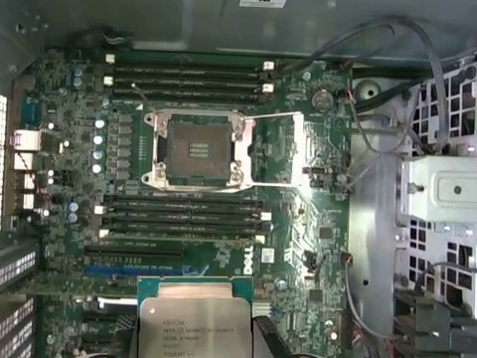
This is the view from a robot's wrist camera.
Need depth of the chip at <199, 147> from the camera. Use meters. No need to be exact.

0.36 m

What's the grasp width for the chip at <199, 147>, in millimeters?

59 mm

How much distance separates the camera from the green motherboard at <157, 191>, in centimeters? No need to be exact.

36 cm

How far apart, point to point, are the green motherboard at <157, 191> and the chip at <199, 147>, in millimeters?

56 mm

